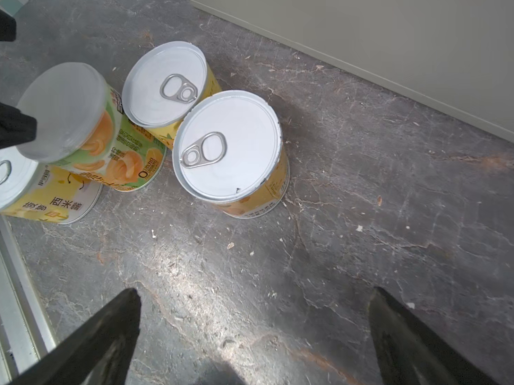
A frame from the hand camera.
[INFO] TCP aim correction toward the pull-tab lid at (230, 128) (metres; use signs: + is right and down): [-0.014, -0.041]
[INFO] the pull-tab lid at (230, 128) forward separation from the fingertips along the approach axis (metres): 0.092
